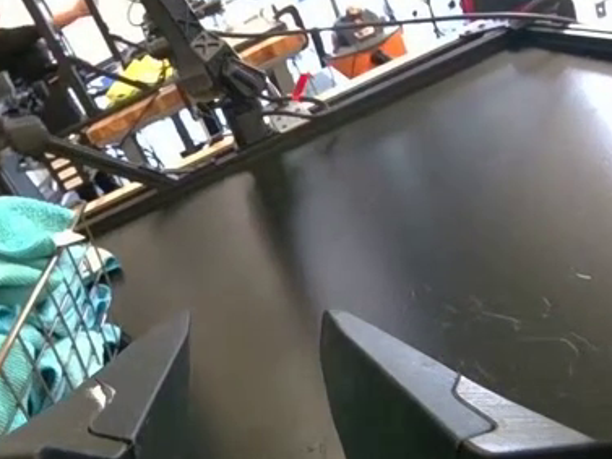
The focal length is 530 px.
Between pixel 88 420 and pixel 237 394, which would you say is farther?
pixel 237 394

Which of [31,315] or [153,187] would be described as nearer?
[31,315]

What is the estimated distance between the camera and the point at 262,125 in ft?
2.43

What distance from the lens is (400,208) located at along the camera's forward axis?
478 mm

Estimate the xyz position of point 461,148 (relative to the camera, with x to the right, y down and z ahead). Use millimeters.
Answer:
(146, -77, 536)

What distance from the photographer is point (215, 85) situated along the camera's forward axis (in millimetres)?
678

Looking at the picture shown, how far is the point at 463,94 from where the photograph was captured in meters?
0.66

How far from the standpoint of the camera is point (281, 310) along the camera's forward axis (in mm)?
405

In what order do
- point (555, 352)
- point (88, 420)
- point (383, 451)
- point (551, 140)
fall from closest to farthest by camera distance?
1. point (88, 420)
2. point (383, 451)
3. point (555, 352)
4. point (551, 140)

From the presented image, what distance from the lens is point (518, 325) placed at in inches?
12.17

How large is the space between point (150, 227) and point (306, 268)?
0.33m

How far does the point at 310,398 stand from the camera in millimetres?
313

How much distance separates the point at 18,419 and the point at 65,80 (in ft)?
6.11

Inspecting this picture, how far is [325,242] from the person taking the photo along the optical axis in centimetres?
47.5

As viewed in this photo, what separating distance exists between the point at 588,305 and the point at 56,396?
30.6 cm

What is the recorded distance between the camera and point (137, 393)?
0.07 meters

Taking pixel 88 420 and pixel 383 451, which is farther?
pixel 383 451

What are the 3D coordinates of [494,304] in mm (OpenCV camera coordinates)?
(110, 45, 331)

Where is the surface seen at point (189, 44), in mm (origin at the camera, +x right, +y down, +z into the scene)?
(-146, -231, 650)

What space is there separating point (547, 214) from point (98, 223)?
59.4cm

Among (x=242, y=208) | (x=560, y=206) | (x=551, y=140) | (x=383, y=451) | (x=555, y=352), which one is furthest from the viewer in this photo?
(x=242, y=208)

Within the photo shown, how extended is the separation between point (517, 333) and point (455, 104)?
1.320 ft

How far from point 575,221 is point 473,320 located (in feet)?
0.36
